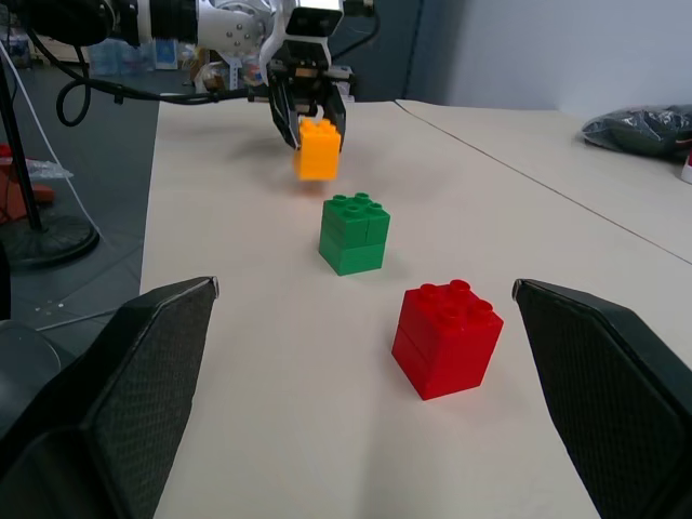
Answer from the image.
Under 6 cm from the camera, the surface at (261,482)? No
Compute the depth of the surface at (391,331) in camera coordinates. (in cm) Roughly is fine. About 22 cm.
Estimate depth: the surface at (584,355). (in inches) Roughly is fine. That's 3 in.
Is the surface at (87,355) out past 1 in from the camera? Yes
